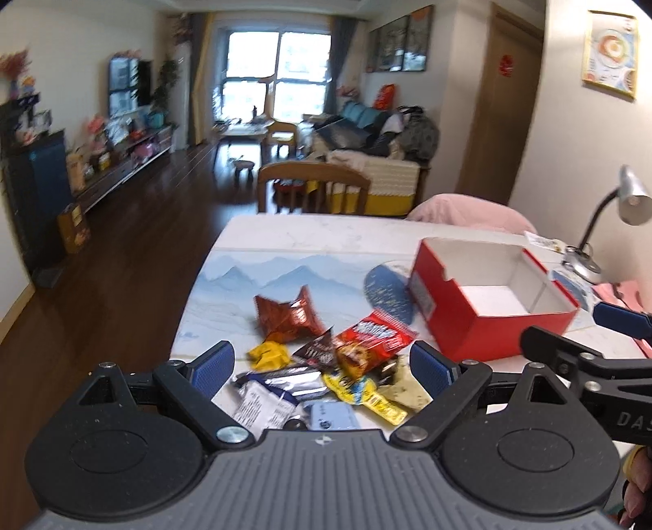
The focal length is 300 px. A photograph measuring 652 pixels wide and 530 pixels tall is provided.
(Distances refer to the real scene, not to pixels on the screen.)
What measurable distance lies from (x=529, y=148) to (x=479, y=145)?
1125 mm

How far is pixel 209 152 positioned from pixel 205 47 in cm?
177.1

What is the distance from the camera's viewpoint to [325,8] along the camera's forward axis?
3.10 m

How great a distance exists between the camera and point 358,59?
3.90m

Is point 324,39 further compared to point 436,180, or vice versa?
point 324,39

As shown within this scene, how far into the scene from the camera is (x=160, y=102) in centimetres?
344.9

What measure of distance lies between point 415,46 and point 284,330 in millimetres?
2977

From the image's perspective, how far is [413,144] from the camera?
82.08 inches

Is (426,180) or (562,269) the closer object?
(562,269)

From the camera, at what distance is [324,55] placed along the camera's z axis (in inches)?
157.81

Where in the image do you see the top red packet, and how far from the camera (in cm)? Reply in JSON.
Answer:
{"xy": [373, 342], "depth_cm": 39.1}

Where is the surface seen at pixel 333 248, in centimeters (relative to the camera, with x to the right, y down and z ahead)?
(2.0, -4.8, 66.9)

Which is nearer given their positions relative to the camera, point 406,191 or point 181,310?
point 181,310

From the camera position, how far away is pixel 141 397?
8.1cm

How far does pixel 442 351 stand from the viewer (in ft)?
1.45

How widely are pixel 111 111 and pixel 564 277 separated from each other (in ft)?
13.09

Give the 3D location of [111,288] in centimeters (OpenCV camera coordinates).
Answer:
(-127.8, 10.7, 151.0)

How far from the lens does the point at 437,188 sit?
2.34 meters
